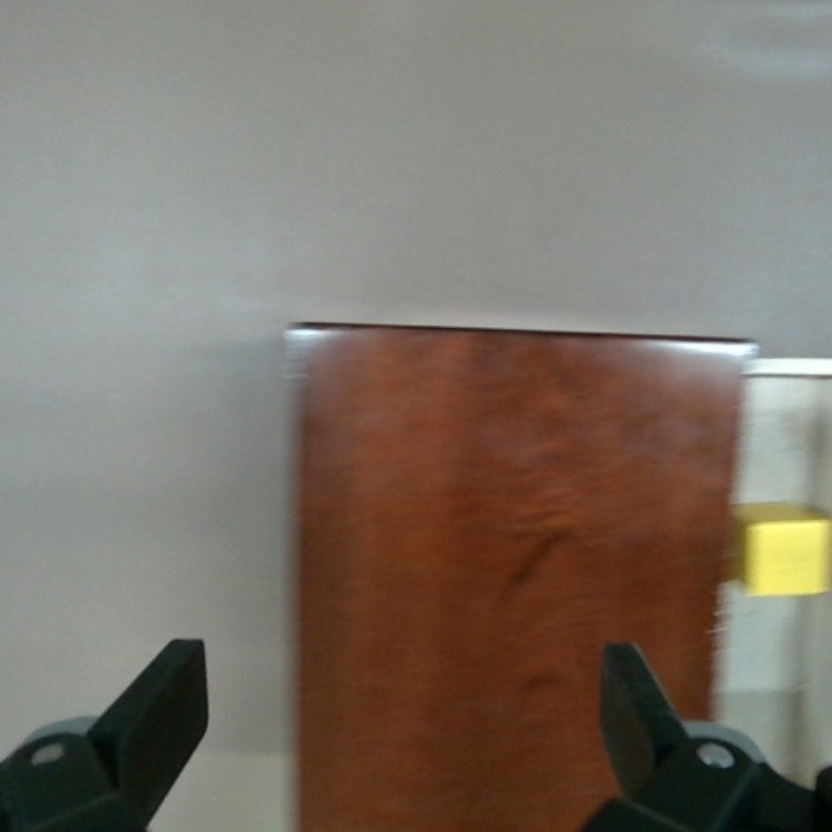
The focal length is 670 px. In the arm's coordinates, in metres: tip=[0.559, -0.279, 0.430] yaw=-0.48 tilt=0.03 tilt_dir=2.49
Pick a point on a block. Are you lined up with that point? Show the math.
Block: at (789, 555)
Spot straight below the gripper: (440, 498)
Gap right in the picture: about 0.218 m
Gap up in the picture: about -0.047 m
Picture right, in the arm's axes = (cos(yaw), sin(yaw)) = (cos(-0.48), sin(-0.48)) = (0.887, -0.462)
Picture up, in the arm's axes = (-sin(yaw), cos(yaw)) = (0.462, 0.887)
Move = gap right * picture right + gap up * picture up = 0.218 * (0.887, -0.462) + (-0.047) * (0.462, 0.887) = (0.172, -0.142) m
New position = tip + move = (0.559, -0.279) + (0.172, -0.142) = (0.731, -0.421) m
Distance to move = sqrt(0.172^2 + (-0.142)^2) = 0.223 m
Lined up (within 0.02 m)? 0.223 >= 0.02, so no
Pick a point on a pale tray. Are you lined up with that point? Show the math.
Pale tray: at (822, 432)
Spot straight below the gripper: (440, 498)
Gap right in the picture: about 0.262 m
Gap up in the picture: about 0.026 m
Picture right, in the arm's axes = (cos(yaw), sin(yaw)) = (cos(-0.48), sin(-0.48)) = (0.887, -0.462)
Picture up, in the arm's axes = (-sin(yaw), cos(yaw)) = (0.462, 0.887)
Move = gap right * picture right + gap up * picture up = 0.262 * (0.887, -0.462) + 0.026 * (0.462, 0.887) = (0.244, -0.098) m
New position = tip + move = (0.559, -0.279) + (0.244, -0.098) = (0.803, -0.377) m
Distance to move = sqrt(0.244^2 + (-0.098)^2) = 0.263 m
Lined up (within 0.02 m)? 0.263 >= 0.02, so no
